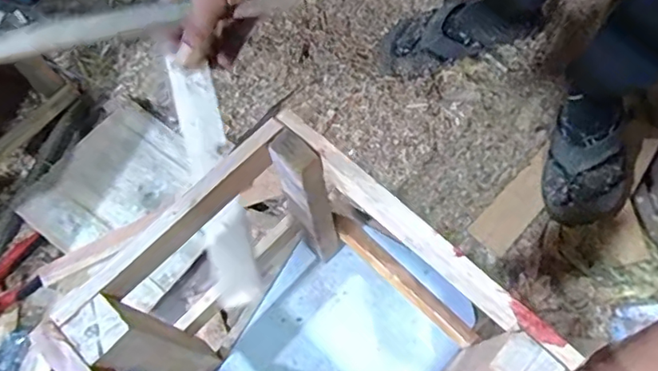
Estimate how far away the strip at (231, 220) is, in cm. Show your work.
Endpoints: (174, 58), (233, 308)
True size ≈ 17.2 cm
Size in the image = sqrt((233 - 174)^2 + (308 - 58)^2) = 257 px
Focal length ≈ 560 px
Distance from the camera = focal length * true size / size in the image = 560 * 17.2 / 257 = 37.5 cm
